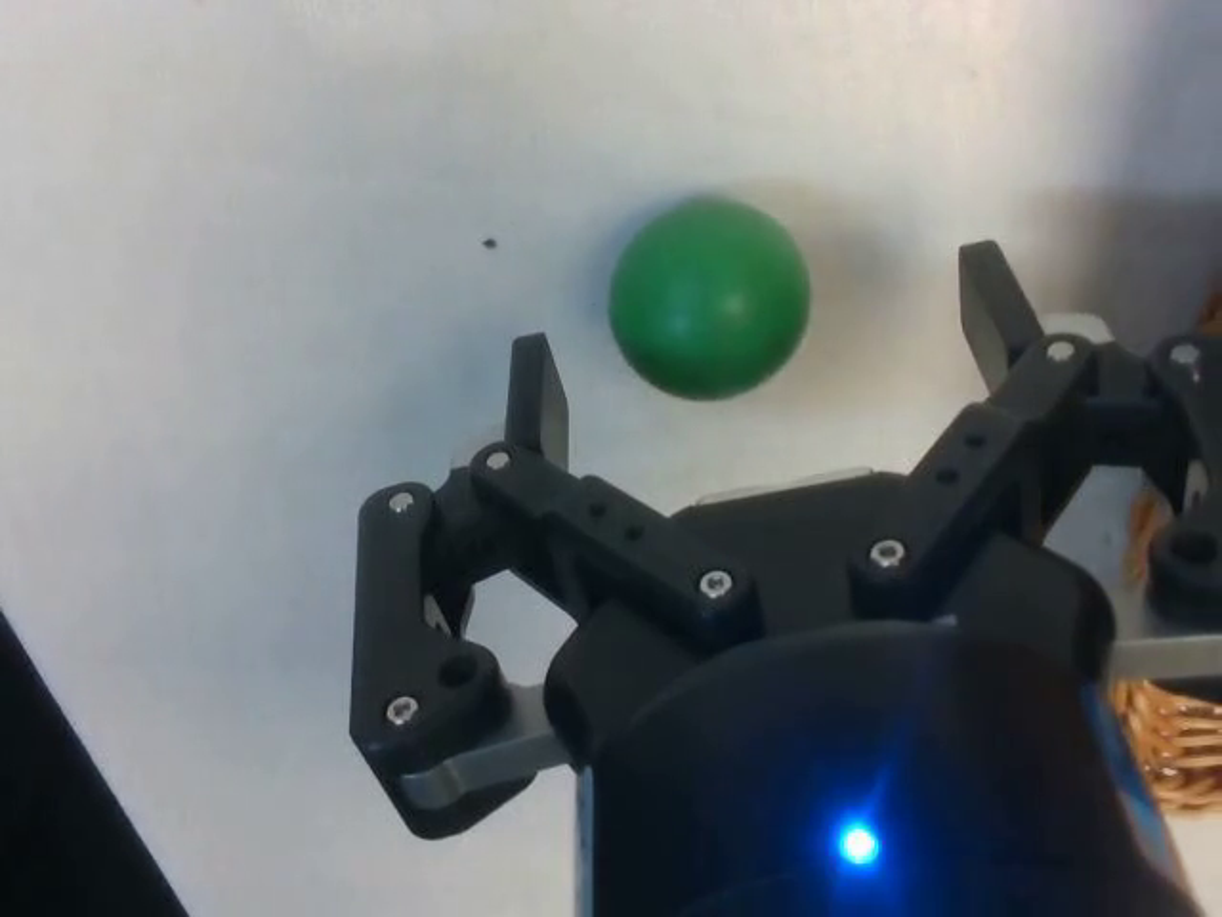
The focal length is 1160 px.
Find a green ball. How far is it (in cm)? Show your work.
Pixel: (707, 295)
Edge pixels: (637, 372), (783, 226)
Apparent size = sqrt((783 - 637)^2 + (372 - 226)^2) = 206 px
Real size ≈ 4.4 cm
Depth = focal length * real size / apparent size = 1160 * 4.4 / 206 = 24.8 cm
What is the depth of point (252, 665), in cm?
37.6
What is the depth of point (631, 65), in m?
0.244
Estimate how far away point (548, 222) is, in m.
0.269
